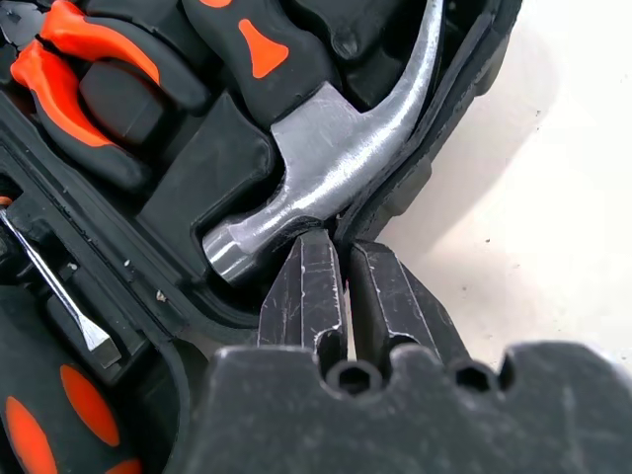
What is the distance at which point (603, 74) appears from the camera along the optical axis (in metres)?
0.14

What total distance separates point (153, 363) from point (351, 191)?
9.3 centimetres

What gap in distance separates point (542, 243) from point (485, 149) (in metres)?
0.04

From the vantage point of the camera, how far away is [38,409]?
0.12 m

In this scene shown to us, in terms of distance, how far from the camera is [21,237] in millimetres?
145

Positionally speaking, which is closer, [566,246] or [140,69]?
[566,246]

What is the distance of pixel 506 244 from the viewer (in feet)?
0.42

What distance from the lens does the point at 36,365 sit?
126mm

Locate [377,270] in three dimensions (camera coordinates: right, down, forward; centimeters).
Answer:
(1.2, 0.7, 7.4)

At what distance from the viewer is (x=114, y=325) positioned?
13.6cm

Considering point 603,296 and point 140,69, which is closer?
point 603,296

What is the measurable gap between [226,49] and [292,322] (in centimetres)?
10.5

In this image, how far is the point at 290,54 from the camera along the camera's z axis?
0.12 m

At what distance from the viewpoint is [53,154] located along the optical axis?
0.15m

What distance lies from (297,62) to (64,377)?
0.413ft

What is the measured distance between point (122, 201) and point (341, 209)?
0.08 metres

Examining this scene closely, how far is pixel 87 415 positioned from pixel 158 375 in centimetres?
2.3

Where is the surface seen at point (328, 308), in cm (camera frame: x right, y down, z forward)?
(0.2, 1.2, 6.3)

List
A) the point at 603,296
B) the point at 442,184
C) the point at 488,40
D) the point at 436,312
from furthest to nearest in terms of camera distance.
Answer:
1. the point at 442,184
2. the point at 603,296
3. the point at 488,40
4. the point at 436,312

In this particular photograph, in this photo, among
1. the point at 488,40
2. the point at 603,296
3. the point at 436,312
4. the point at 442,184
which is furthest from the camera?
the point at 442,184

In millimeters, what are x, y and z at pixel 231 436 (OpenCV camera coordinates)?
(-7, 18, 35)

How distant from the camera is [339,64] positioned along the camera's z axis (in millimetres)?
124

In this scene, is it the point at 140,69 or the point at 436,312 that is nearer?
the point at 436,312
